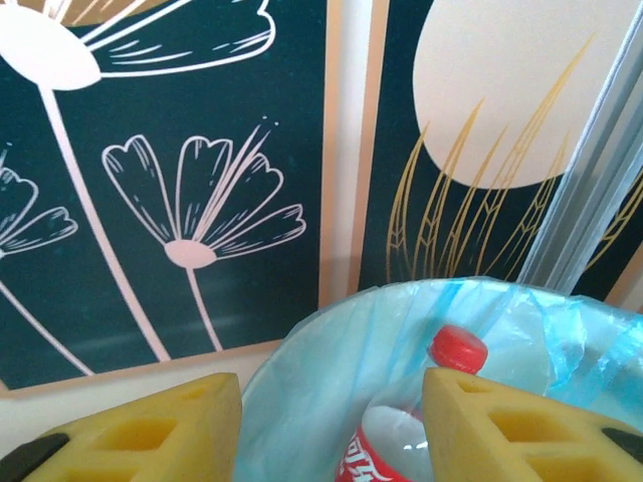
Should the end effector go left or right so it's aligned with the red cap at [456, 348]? right
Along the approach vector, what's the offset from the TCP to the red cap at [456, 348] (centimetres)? ~10.8 centimetres
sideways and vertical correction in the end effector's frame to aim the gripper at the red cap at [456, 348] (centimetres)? right: 7.5 centimetres / down: 8.1 centimetres
